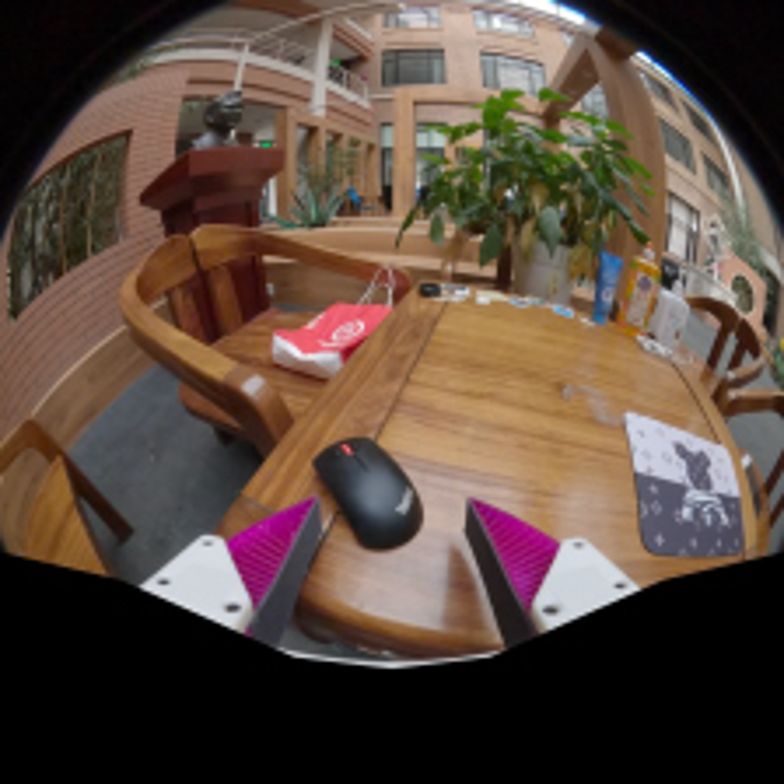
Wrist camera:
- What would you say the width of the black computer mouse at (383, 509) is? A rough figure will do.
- I'd say 0.05 m.
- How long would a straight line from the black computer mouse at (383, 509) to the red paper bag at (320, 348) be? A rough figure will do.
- I get 0.52 m.
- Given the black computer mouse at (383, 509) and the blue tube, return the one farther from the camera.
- The blue tube is more distant.
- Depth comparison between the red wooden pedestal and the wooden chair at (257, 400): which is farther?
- Looks like the red wooden pedestal.
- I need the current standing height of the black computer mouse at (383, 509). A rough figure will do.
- Its top is 0.03 m up.
